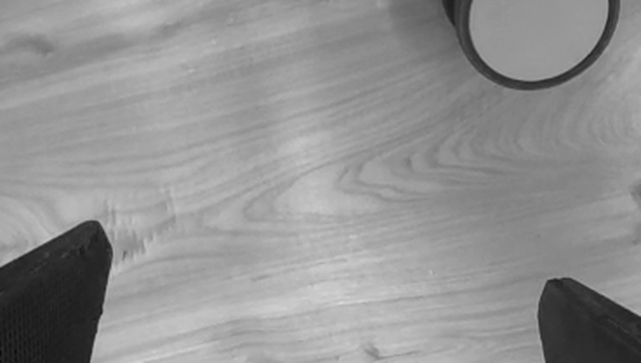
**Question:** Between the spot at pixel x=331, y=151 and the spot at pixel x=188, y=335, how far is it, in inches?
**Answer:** 4.3 inches

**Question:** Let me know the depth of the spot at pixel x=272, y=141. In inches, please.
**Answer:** 12.6 inches

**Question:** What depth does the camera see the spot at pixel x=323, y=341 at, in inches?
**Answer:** 13.4 inches

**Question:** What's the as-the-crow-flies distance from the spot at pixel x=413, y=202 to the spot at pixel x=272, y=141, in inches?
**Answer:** 2.6 inches

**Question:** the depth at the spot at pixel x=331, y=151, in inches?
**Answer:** 12.6 inches

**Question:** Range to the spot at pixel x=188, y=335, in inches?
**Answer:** 13.6 inches

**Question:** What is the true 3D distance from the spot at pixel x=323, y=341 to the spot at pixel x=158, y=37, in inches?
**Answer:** 6.0 inches

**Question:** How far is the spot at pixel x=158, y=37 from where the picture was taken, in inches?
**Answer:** 12.4 inches

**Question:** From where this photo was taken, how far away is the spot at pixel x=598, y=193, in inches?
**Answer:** 12.4 inches

